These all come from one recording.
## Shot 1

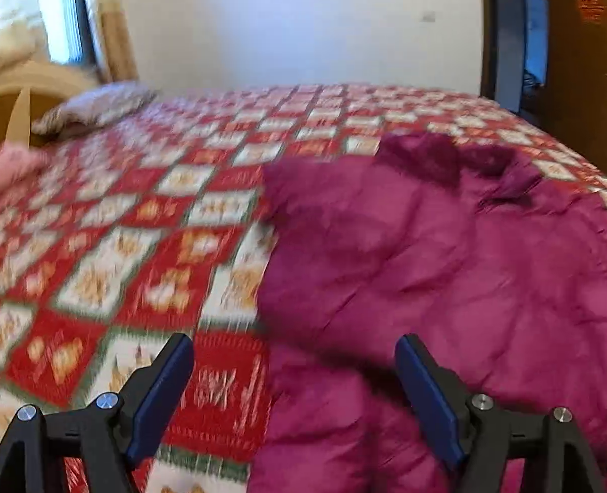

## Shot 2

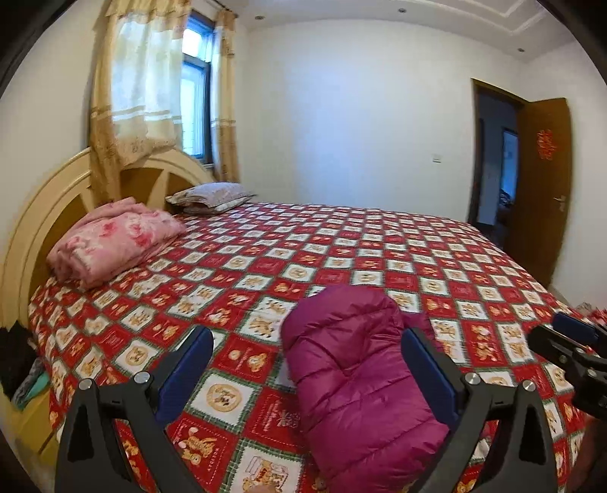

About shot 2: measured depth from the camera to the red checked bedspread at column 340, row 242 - 890 mm
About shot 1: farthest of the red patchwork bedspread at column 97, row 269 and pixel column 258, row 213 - Pixel column 258, row 213
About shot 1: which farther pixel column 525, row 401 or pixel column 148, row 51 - Pixel column 148, row 51
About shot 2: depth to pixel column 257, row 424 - 252 mm
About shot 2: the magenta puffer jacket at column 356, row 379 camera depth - 252 mm
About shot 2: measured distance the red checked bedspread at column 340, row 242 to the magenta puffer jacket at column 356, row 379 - 677 mm
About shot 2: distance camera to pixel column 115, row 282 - 564 mm
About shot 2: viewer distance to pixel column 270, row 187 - 2437 mm
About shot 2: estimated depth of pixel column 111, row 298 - 485 mm
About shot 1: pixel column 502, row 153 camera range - 360 mm
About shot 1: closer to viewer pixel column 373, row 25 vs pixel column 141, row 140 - Pixel column 141, row 140
